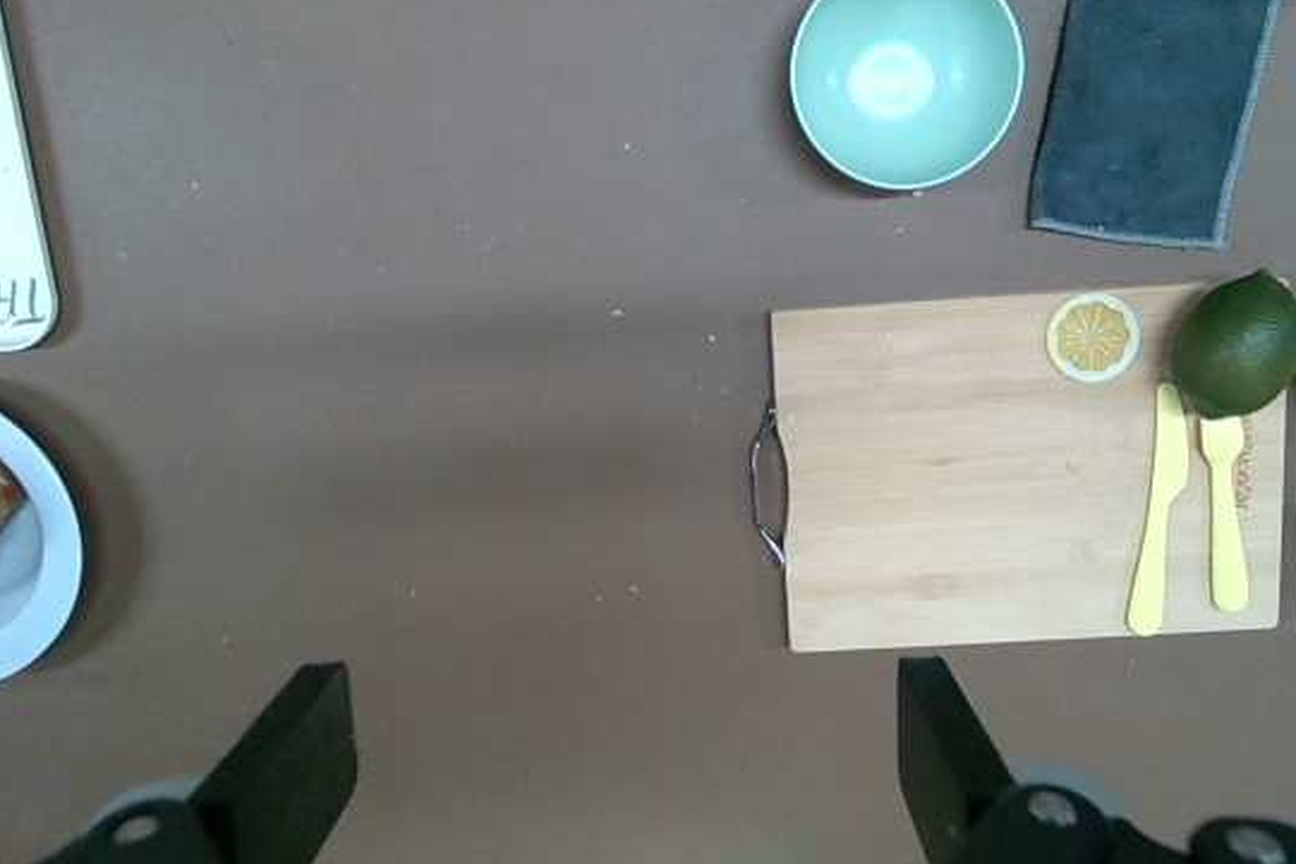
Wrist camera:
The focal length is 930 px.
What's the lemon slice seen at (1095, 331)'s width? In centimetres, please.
It measures about 5.8 centimetres.
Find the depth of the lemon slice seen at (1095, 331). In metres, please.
0.591 metres from the camera.
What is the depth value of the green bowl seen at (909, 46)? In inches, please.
About 22.4 inches from the camera.
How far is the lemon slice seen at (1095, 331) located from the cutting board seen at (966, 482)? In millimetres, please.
My estimate is 128 millimetres.
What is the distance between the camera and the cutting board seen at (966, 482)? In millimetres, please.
The cutting board seen at (966, 482) sits about 613 millimetres away.
